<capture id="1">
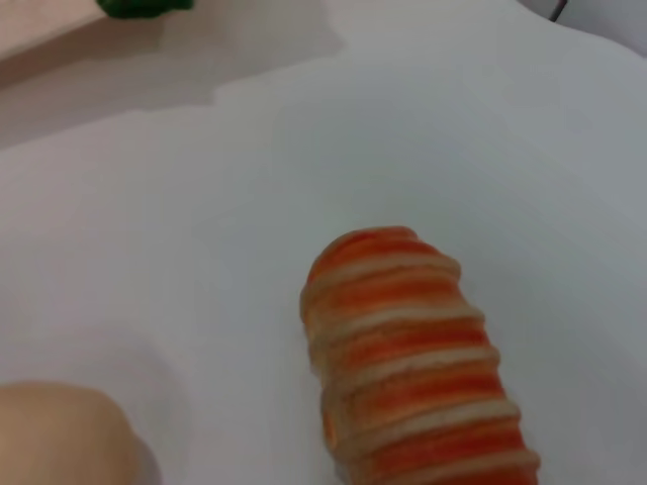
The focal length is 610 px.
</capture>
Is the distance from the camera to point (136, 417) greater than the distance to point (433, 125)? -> No
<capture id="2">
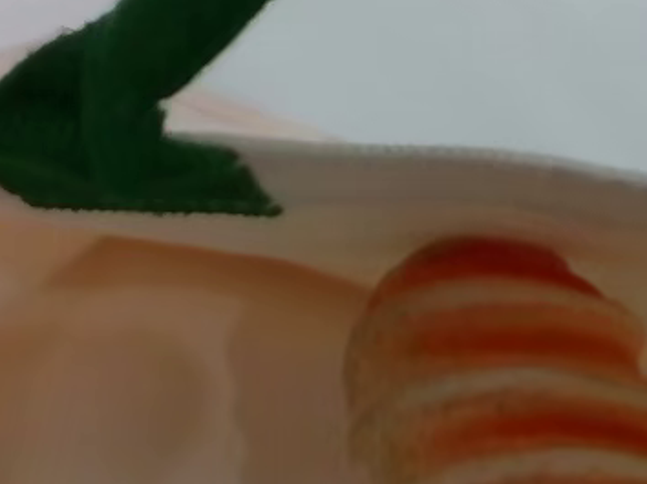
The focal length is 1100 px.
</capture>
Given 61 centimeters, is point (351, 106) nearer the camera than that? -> Yes
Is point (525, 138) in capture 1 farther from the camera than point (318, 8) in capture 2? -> No
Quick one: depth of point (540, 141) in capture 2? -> 45.7 centimeters
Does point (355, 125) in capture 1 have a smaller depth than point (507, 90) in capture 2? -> Yes
